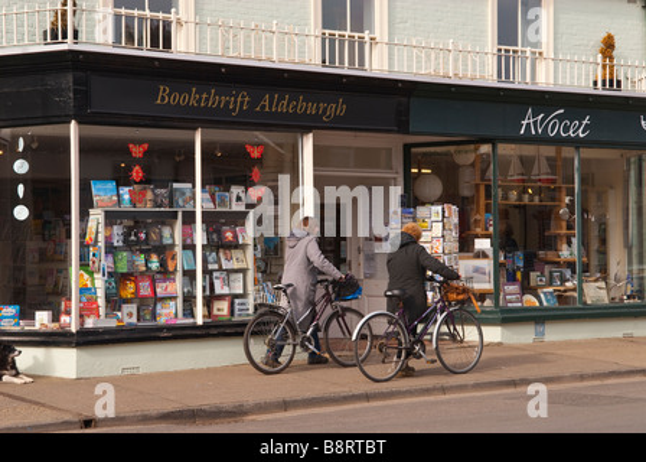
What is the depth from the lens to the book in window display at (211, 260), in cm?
1337.5
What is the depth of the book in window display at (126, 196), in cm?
1278.1
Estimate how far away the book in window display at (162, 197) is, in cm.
1300.0
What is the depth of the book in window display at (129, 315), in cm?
1271.1
